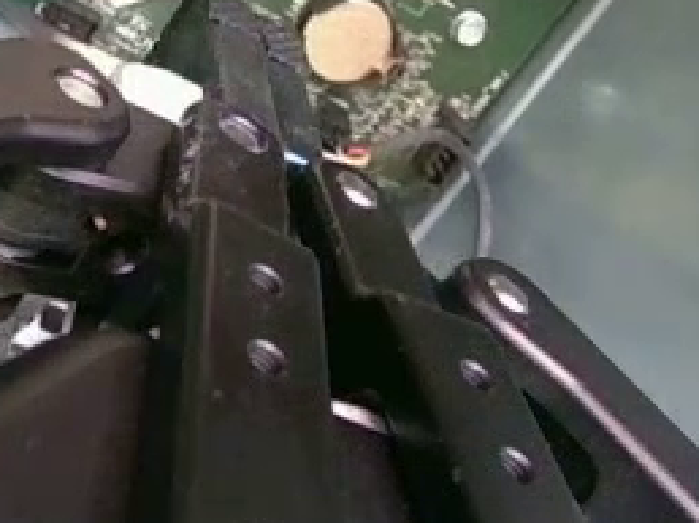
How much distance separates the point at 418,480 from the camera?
9.4 centimetres

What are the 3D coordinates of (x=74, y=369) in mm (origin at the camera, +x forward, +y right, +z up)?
(84, -21, -9)

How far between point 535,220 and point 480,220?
0.011 metres

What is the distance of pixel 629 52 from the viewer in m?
0.226

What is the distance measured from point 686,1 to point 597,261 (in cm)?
5.4

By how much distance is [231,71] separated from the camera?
14.2cm

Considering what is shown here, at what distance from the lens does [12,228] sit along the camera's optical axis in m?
0.109

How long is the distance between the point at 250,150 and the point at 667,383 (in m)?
0.091

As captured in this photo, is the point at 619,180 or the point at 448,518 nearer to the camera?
the point at 448,518

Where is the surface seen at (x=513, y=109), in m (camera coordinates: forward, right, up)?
(0.251, 0.037, 0.035)

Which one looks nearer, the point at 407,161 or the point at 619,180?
the point at 619,180

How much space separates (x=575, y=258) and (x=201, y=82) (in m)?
0.098

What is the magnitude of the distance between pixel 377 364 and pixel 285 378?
0.071ft

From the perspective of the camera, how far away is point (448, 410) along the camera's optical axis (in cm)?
9.7

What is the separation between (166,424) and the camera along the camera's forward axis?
0.255 feet

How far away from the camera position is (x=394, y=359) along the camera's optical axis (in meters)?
0.104

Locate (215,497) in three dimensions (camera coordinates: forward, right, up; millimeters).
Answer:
(71, -9, -15)

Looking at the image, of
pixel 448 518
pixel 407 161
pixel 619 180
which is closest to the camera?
pixel 448 518

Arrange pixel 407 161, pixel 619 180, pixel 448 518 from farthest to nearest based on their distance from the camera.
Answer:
pixel 407 161 > pixel 619 180 > pixel 448 518

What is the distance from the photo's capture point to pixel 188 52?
0.154m

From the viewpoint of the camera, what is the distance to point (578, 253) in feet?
0.707

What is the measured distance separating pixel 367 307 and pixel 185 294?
0.026 meters
